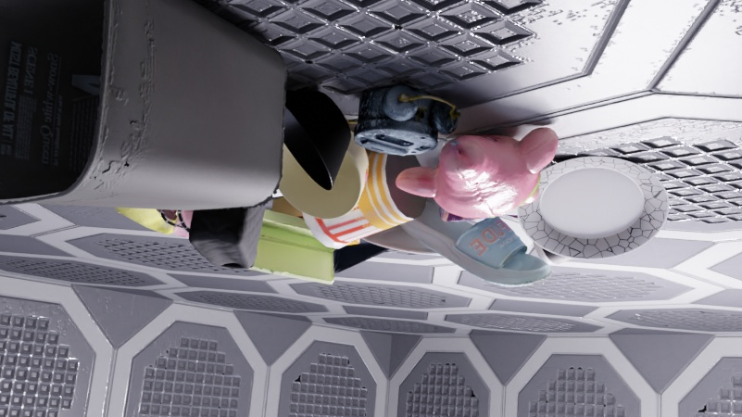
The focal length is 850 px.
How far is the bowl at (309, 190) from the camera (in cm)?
99.5
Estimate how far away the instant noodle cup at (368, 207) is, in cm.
107.4
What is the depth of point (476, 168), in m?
0.907
